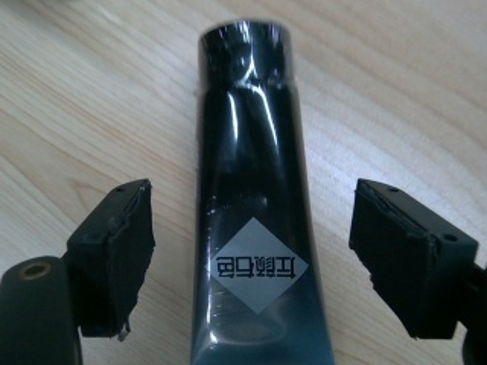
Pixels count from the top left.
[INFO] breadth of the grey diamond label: 26 millimetres
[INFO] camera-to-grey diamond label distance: 122 millimetres
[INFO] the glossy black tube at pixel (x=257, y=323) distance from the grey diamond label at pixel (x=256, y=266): 20 millimetres
